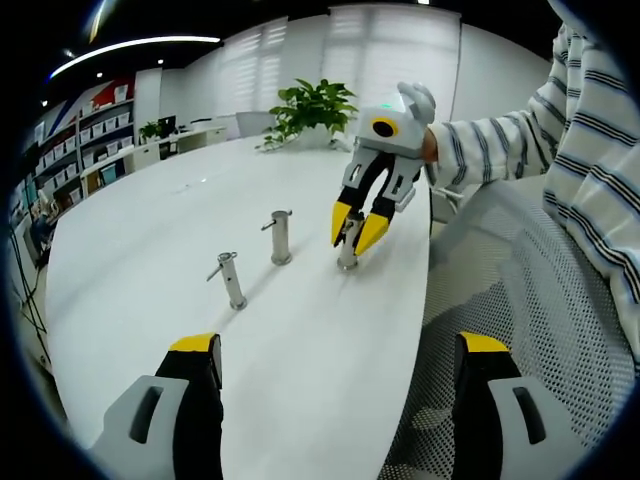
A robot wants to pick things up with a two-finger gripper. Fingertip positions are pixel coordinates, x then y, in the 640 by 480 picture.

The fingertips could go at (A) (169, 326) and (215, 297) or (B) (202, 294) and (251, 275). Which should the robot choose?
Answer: B

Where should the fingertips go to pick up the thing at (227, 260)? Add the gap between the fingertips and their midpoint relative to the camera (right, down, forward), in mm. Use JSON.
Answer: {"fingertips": [[204, 316], [247, 259]], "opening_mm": 79, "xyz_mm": [-98, 37, 175]}

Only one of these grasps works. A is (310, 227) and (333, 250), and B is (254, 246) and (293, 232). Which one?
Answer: B

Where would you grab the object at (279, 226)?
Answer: [[262, 236], [296, 242]]

